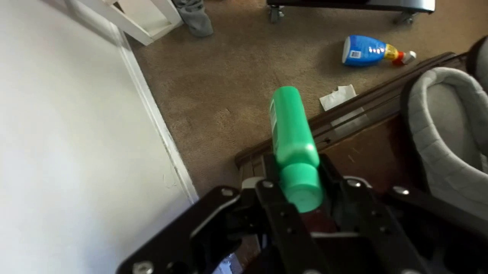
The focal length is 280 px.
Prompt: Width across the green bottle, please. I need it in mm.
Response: roughly 23 mm

